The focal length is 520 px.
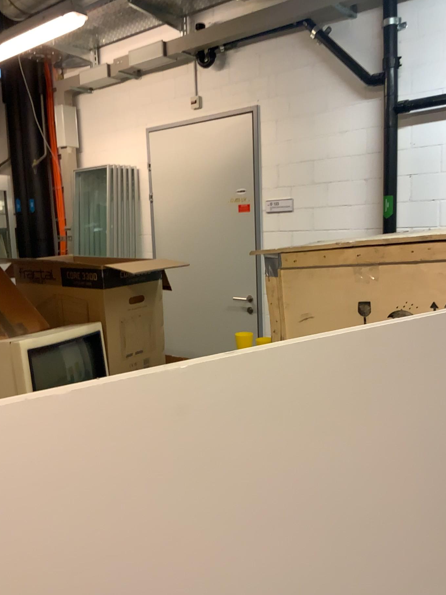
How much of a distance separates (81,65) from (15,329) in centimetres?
333

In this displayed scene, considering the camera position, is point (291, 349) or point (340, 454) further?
point (340, 454)

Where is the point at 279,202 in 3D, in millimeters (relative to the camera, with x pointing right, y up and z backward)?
(382, 644, -3533)

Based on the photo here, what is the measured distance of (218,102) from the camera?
3.76 m

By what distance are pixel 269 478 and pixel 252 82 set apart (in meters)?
3.25

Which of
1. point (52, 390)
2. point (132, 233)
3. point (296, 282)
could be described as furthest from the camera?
point (132, 233)

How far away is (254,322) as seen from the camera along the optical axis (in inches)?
142

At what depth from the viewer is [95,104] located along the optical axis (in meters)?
4.63

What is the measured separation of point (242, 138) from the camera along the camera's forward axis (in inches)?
144

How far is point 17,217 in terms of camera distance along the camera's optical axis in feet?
14.5

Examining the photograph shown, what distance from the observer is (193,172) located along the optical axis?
3.99 meters

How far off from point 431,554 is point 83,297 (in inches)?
58.0

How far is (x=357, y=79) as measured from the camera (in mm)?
3081

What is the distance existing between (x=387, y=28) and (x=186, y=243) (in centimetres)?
201

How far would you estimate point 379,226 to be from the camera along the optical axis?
3107mm

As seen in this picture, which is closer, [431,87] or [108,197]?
[431,87]

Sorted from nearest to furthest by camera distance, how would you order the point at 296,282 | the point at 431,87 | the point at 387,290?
the point at 387,290, the point at 296,282, the point at 431,87

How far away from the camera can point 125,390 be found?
27.0 inches

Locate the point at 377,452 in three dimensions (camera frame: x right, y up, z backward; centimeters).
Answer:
(27, -27, -93)

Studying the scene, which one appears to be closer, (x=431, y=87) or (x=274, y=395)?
(x=274, y=395)

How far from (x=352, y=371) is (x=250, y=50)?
10.4 ft

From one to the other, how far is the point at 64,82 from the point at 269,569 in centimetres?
481

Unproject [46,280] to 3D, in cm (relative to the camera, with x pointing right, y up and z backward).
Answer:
(-70, 7, -207)
